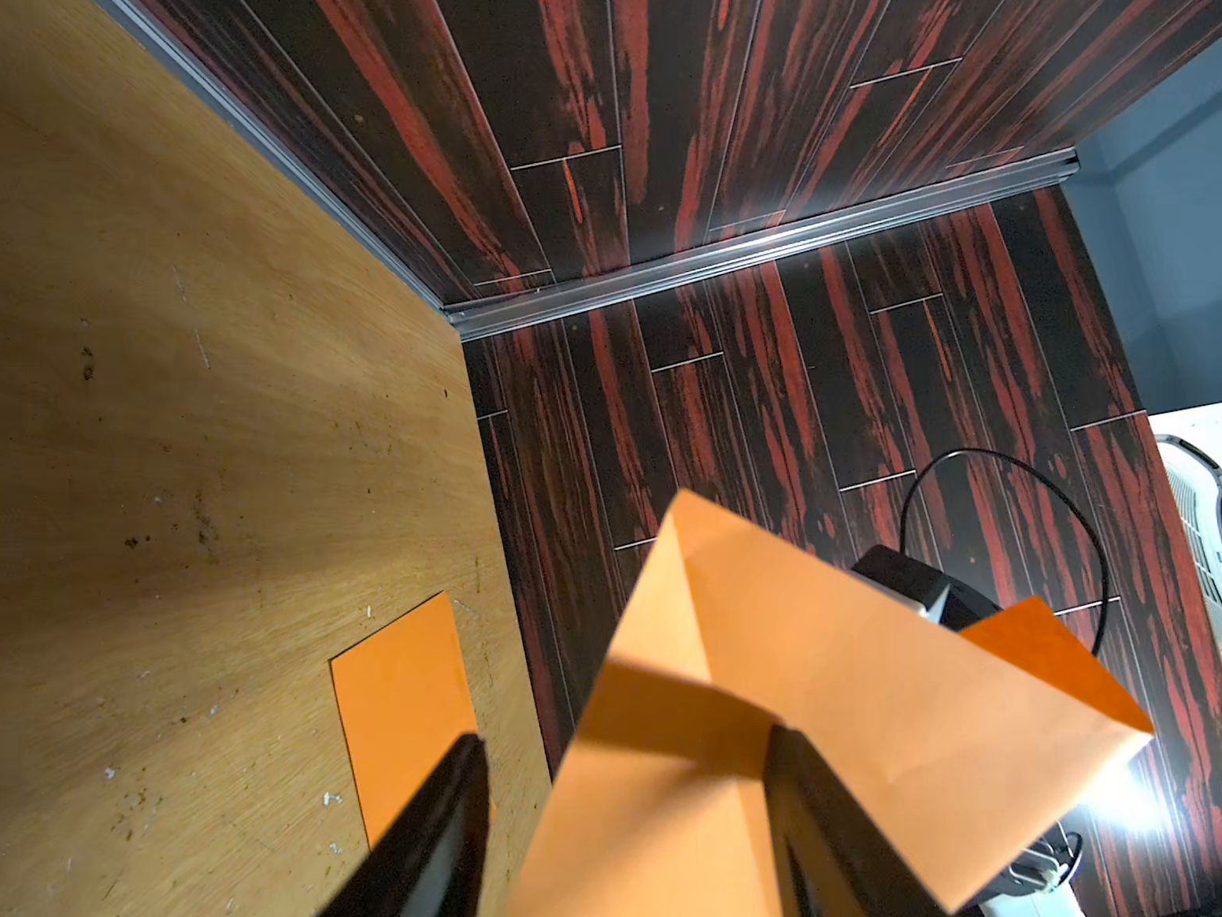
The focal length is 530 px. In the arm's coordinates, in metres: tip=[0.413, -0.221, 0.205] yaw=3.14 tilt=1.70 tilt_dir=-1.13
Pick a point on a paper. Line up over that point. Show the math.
Paper: at (399, 677)
Spot straight below the gripper: (621, 756)
Offset right in the picture ≈ 0.056 m (measured in the arm's xy plane; from this camera angle, the point appears left of the landing spot)
Offset up in the picture ≈ 0.300 m
Picture right, in the arm's axes = (cos(yaw), sin(yaw)) = (cos(3.14), sin(3.14)) = (-1.000, 0.002)
Picture up, in the arm's axes = (-sin(yaw), cos(yaw)) = (-0.002, -1.000)
Move = offset right × picture right + offset up × picture up = 0.056 × (-1.000, 0.002) + 0.300 × (-0.002, -1.000) = (-0.057, -0.300) m
Goal = tip + move = (0.413, -0.221) + (-0.057, -0.300) = (0.356, -0.521) m
Distance to move = √((-0.057)² + (-0.300)²) = 0.305 m
Lined up before moving (within 0.02 m)? 0.305 ≥ 0.02, so no
